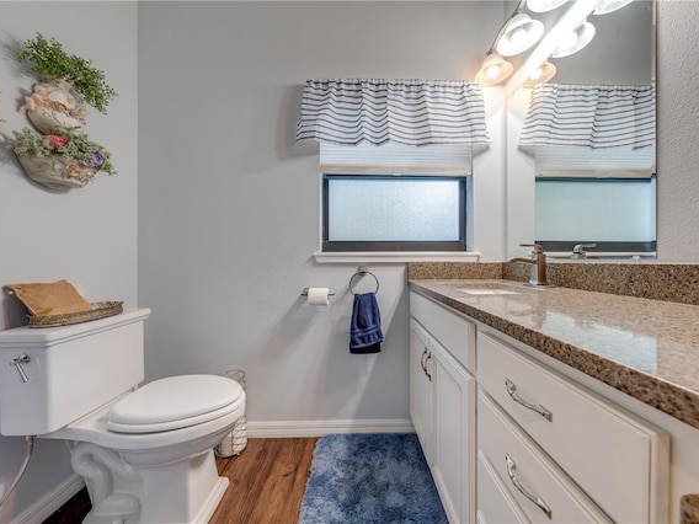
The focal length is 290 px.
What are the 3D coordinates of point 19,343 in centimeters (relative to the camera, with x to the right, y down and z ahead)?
(-102, 26, 97)

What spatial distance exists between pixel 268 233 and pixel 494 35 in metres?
1.63

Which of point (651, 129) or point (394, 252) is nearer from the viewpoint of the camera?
point (651, 129)

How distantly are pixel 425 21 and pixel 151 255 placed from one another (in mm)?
1944

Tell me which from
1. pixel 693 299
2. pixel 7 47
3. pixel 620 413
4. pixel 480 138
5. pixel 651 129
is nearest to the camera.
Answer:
pixel 620 413

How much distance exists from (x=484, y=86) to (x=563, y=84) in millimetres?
422

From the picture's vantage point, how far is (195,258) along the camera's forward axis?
163 centimetres

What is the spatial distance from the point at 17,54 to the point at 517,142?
211cm

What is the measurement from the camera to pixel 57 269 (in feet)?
4.04

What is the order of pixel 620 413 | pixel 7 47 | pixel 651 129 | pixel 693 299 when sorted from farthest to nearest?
pixel 7 47
pixel 651 129
pixel 693 299
pixel 620 413

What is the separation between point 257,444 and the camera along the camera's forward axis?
1.54 m

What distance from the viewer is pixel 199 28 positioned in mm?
1626

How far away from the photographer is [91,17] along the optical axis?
1.40 m

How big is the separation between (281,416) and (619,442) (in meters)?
1.56

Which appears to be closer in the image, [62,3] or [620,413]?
[620,413]

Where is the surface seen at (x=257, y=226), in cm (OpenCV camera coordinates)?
(-49, -19, 161)

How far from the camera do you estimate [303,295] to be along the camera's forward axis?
1.61 meters

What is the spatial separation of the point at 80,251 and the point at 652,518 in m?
1.84

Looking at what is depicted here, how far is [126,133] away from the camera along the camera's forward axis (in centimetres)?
157

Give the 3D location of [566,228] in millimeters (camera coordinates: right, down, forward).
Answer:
(1015, -157, 1298)

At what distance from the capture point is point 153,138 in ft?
5.34

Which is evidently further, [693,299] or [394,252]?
[394,252]

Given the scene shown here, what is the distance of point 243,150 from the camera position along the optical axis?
1.61m
